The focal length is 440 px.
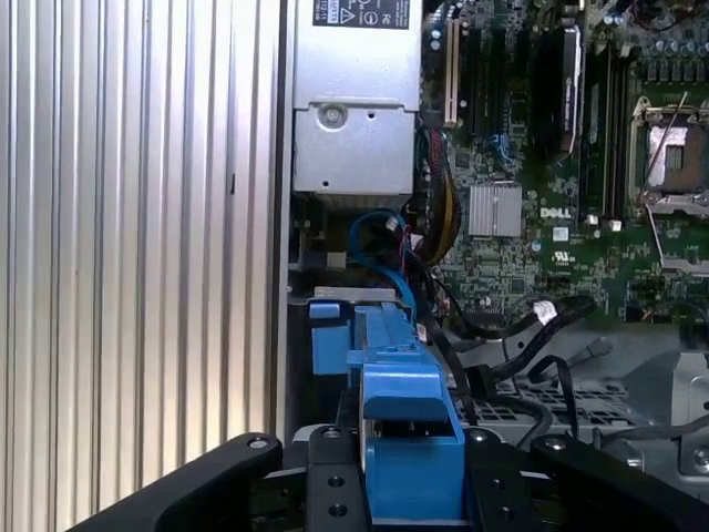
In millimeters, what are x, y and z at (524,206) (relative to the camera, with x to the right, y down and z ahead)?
(144, -55, 371)

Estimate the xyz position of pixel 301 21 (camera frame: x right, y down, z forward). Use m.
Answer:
(-0.028, -0.129, 0.224)

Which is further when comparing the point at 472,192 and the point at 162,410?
the point at 162,410

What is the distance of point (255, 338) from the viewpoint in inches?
15.74

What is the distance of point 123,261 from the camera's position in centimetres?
39.9

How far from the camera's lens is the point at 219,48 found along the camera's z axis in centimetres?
39.3

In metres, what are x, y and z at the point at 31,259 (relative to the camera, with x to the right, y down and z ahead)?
(-0.299, -0.011, 0.400)

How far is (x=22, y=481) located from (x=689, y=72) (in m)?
0.70

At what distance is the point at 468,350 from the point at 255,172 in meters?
0.25

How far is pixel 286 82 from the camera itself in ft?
0.73

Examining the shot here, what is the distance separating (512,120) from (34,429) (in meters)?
0.51

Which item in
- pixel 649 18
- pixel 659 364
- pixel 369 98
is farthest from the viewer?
pixel 649 18

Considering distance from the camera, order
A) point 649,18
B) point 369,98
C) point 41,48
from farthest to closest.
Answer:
point 41,48
point 649,18
point 369,98

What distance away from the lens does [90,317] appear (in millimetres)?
401

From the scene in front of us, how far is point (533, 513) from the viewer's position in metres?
0.08

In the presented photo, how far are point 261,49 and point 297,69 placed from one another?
0.20 meters

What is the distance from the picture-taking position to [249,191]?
0.40 metres

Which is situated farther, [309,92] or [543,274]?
[543,274]

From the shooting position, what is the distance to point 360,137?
228 mm

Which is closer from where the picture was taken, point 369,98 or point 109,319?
point 369,98

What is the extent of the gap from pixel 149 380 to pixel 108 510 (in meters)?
0.36

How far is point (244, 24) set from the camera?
39.2cm

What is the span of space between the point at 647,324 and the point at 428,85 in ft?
0.93
